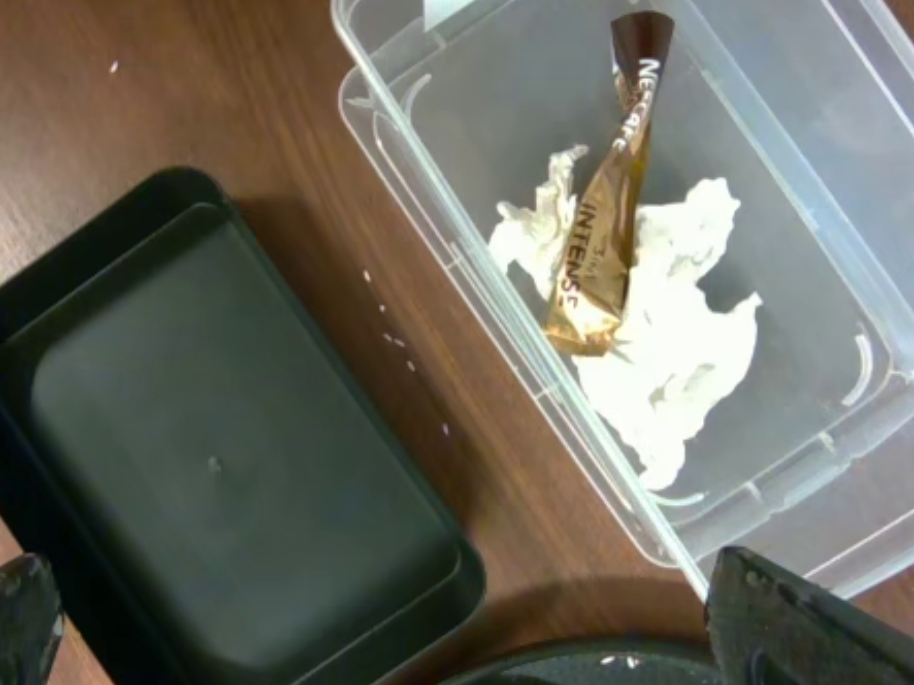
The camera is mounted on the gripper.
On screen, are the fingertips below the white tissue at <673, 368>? Yes.
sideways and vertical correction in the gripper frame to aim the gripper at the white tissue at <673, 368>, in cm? The in-plane displacement from the gripper axis to the white tissue at <673, 368> amounts to 14.5 cm to the right and 8.6 cm down.
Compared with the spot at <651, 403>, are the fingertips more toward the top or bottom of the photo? The fingertips are nearer the bottom of the photo than the spot at <651, 403>.
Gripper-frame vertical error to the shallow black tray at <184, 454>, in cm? It's 14.3 cm down in the gripper's frame.
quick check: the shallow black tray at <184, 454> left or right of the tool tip Pretty sure it's left.
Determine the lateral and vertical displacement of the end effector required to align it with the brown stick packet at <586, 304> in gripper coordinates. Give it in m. It's 0.098 m to the right and 0.054 m down.
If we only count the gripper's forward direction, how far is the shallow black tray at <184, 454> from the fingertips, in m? Something like 0.236 m.
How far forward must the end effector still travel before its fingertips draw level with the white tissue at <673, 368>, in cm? About 23.1 cm.
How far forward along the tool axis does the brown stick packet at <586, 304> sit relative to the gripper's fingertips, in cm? Around 23.8 cm to go.
